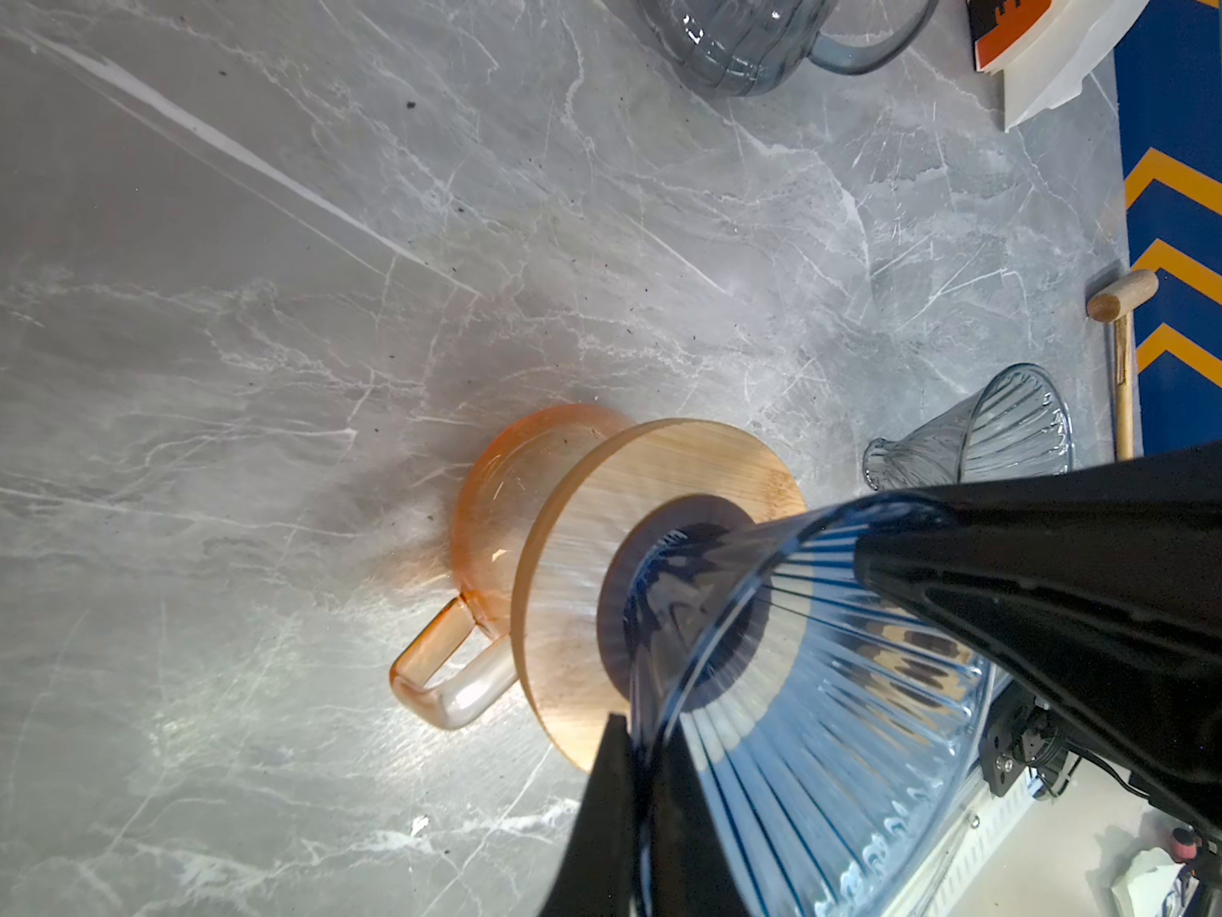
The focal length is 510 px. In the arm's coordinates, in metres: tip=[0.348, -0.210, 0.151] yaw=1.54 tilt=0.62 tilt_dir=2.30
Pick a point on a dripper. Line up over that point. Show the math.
Dripper: pixel (816, 715)
Going straight down, the gripper lands at: (561, 654)
Gap right in the picture ≈ 0.064 m
Gap up in the picture ≈ -0.020 m
Picture right, in the arm's axes = (cos(yaw), sin(yaw)) = (cos(1.54), sin(1.54)) = (0.031, 1.000)
Picture up, in the arm's axes = (-sin(yaw), cos(yaw)) = (-1.000, 0.031)
Move = gap right · picture right + gap up · picture up = 0.064 · (0.031, 1.000) + (-0.020) · (-1.000, 0.031) = (0.022, 0.063) m
Target = tip + move = (0.348, -0.210) + (0.022, 0.063) = (0.370, -0.147) m
Distance to move = √(0.022² + 0.063²) = 0.067 m
Already lined up (within 0.02 m)? 0.067 ≥ 0.02, so no
